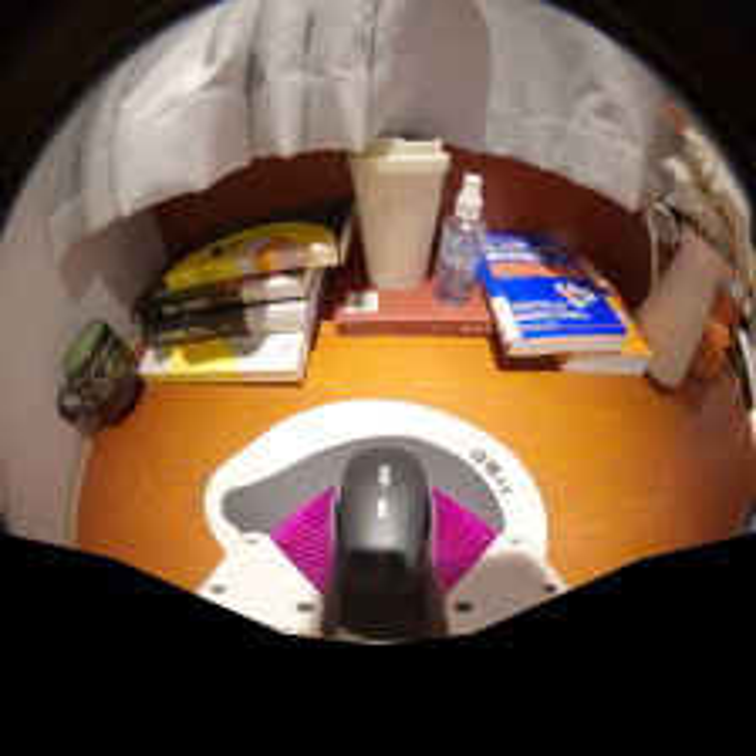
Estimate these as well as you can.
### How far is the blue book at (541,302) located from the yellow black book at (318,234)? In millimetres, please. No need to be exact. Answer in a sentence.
The estimated distance from the yellow black book at (318,234) to the blue book at (541,302) is 233 millimeters.

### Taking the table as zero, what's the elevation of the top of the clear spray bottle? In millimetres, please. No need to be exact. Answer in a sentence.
The top of the clear spray bottle is 149 millimeters above the table.

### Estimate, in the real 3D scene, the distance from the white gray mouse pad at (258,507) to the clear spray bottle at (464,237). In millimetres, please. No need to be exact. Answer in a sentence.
Taking depth into account, the white gray mouse pad at (258,507) and the clear spray bottle at (464,237) are 281 millimeters apart.

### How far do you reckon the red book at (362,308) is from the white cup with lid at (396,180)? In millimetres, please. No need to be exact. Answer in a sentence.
In the real scene, the red book at (362,308) and the white cup with lid at (396,180) are separated by 135 millimeters, point to point.

